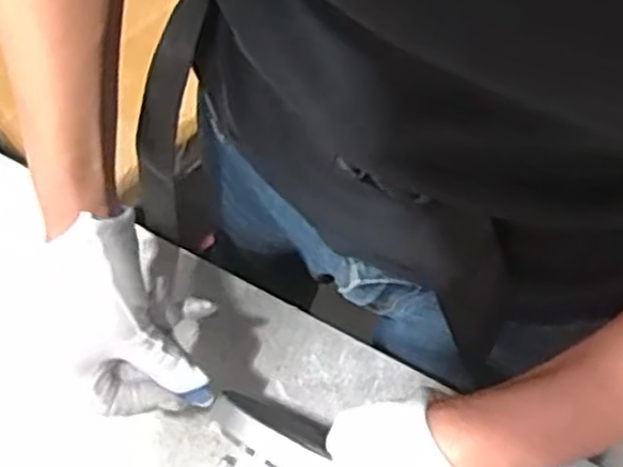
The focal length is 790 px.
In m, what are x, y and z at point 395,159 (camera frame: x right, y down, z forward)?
(0.030, -0.027, 0.309)

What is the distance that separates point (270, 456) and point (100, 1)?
0.262 meters

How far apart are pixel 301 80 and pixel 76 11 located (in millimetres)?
137

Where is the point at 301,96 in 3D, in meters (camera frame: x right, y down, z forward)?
(-0.006, -0.055, 0.325)

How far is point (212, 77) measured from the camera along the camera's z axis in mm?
430

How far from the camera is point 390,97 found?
1.004 ft

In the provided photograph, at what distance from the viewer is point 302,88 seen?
1.064 ft

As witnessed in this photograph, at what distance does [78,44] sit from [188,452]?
0.290 m

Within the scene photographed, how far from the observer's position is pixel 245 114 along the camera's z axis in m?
0.400

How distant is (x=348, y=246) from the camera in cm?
38.1

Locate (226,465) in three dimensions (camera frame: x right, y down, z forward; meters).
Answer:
(-0.062, 0.163, 0.538)

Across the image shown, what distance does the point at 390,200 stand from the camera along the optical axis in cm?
36.2

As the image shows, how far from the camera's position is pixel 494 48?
0.794ft

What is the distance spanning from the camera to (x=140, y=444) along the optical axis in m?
0.555

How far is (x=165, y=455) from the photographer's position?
0.541 meters
